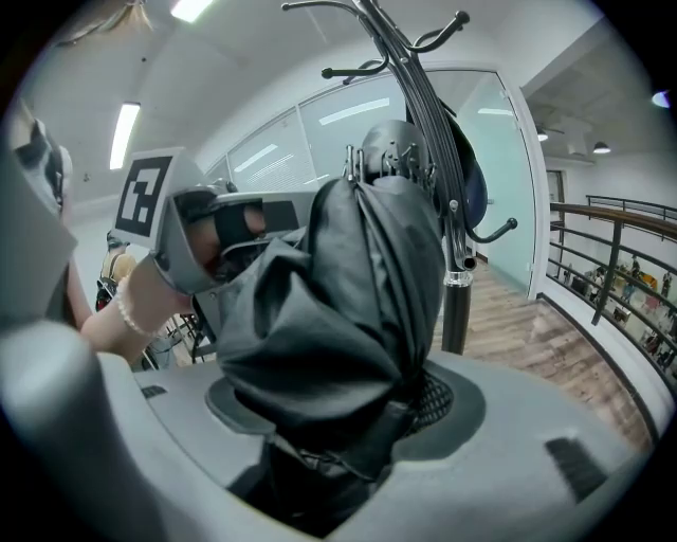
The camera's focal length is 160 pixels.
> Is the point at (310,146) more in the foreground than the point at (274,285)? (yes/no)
No.
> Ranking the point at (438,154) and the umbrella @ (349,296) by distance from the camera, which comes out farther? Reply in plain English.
The point at (438,154), I'd say.
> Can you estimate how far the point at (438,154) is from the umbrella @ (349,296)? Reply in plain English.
They're about 10 inches apart.
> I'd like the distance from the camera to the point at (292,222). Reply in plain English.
The camera is 4 inches from the point at (292,222).
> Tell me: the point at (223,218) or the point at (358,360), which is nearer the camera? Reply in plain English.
The point at (358,360), it seems.
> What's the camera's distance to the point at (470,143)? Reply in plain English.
I'd estimate 8 inches.
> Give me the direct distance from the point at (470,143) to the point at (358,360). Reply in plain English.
Around 14 inches.
